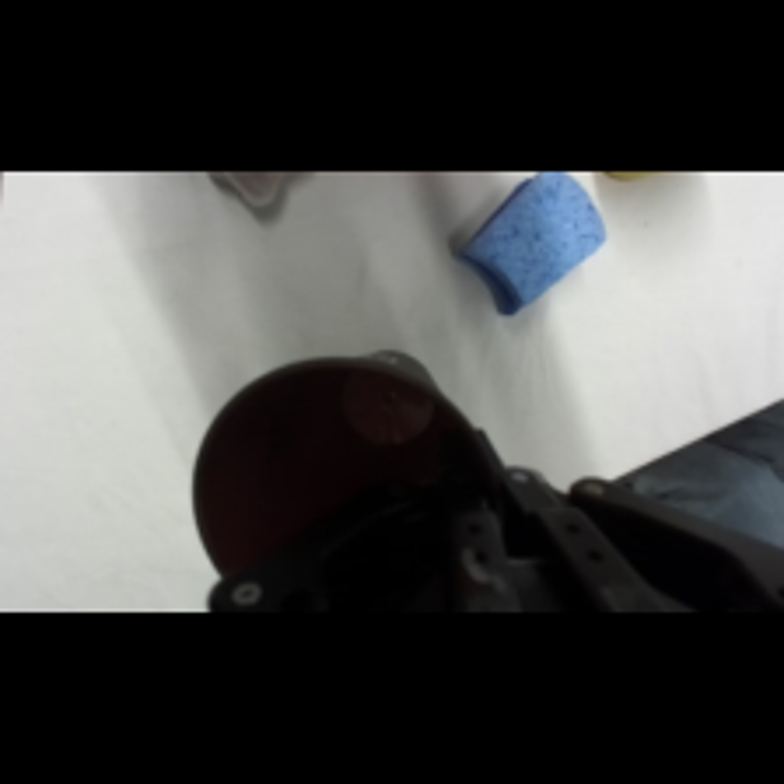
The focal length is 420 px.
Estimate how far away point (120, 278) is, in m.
0.28
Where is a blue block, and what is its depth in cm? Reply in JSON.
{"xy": [547, 225], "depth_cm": 25.8}
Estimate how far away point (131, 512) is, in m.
0.30
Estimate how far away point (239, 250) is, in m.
0.28
